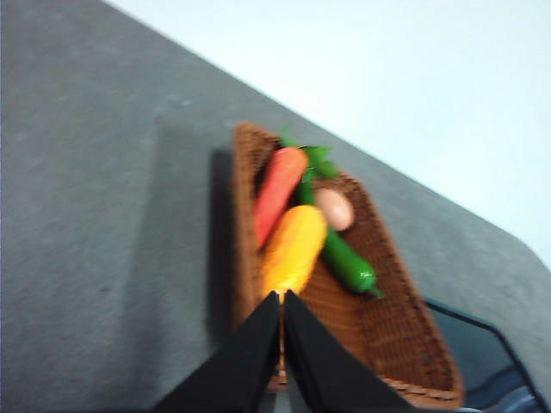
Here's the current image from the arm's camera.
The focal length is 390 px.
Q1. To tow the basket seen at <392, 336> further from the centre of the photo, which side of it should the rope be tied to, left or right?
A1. right

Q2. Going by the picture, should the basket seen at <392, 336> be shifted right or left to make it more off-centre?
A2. right

